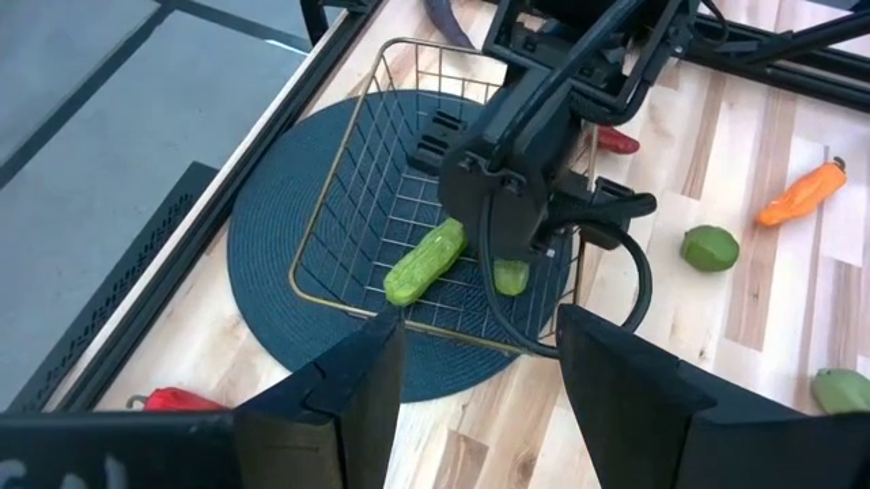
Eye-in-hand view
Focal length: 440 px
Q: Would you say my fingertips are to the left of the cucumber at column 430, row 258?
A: No
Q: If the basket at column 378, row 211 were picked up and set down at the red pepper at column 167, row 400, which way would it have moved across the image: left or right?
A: left
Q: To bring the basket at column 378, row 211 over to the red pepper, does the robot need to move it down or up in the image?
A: down
